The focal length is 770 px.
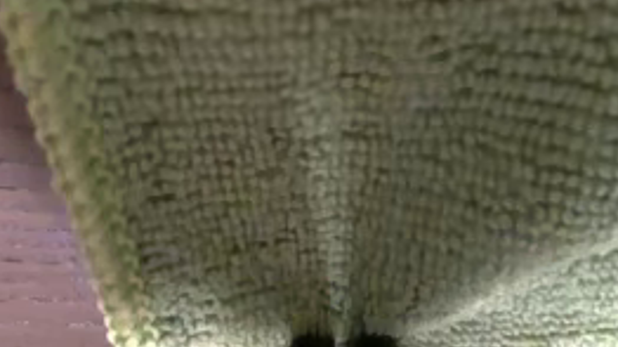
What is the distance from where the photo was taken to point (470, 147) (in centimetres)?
8.0

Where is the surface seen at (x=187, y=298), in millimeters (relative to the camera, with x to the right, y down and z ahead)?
(-14, 14, 91)

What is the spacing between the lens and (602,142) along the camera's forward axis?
3.08 inches

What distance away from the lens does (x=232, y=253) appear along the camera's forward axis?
0.286 ft

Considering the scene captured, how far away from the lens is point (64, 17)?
0.06 metres

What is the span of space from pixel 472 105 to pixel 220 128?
0.03 metres

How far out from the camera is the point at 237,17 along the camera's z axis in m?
0.07

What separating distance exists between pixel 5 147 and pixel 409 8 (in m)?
0.04

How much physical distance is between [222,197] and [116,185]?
0.01m

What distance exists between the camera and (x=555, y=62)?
73 millimetres

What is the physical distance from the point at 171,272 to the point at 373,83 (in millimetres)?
33

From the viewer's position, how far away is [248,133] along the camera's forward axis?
76 millimetres

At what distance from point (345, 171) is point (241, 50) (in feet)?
0.06

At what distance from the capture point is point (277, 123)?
7.6cm

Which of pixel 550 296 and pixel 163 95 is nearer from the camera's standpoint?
pixel 163 95

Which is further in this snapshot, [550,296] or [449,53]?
[550,296]

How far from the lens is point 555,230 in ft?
0.28

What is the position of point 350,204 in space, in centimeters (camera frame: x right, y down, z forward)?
(0.5, 0.3, 8.4)

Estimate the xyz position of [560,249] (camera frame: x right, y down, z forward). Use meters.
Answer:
(0.029, 0.009, 0.089)

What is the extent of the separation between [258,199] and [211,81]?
0.053 feet
